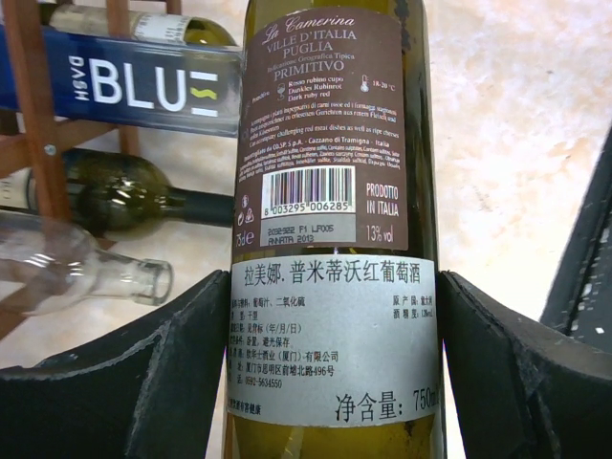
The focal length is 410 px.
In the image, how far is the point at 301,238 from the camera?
0.375 feet

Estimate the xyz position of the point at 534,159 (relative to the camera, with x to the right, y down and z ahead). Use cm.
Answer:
(25.2, -7.8, 43.7)

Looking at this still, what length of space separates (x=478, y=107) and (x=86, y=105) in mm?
394

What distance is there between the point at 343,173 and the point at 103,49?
0.848 ft

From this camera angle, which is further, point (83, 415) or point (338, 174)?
point (338, 174)

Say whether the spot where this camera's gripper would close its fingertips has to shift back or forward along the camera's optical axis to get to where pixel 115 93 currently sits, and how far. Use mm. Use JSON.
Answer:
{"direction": "forward", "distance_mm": 158}

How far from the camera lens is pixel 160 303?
10.95 inches

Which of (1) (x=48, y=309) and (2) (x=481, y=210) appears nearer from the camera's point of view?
(1) (x=48, y=309)

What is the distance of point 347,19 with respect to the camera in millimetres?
129

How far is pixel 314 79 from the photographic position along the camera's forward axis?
0.412 feet

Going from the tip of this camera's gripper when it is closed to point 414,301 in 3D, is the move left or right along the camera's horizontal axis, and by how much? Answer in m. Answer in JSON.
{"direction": "right", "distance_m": 0.020}

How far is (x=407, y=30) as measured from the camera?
0.137 metres

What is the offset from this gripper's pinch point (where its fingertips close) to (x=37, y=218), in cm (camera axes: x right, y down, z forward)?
(-19.5, -2.7, 14.8)

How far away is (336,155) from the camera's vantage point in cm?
11.8

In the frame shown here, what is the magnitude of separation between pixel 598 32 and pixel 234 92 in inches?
19.01

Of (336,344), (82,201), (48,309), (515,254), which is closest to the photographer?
(336,344)

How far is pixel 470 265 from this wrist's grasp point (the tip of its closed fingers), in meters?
0.299

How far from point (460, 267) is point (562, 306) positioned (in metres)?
0.105

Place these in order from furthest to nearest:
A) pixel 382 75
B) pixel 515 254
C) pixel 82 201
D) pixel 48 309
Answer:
pixel 515 254 > pixel 82 201 > pixel 48 309 > pixel 382 75

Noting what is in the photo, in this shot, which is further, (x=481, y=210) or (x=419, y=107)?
(x=481, y=210)

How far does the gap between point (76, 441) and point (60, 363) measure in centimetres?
1.7

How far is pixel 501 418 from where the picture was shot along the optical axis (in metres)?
0.090

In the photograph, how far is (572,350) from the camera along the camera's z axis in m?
0.078

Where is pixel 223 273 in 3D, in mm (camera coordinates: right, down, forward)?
(-27, 15, 140)

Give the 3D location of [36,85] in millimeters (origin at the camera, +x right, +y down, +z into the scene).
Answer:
(-174, -93, 278)

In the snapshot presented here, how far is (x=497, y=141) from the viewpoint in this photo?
448 mm

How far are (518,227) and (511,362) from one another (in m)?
0.375
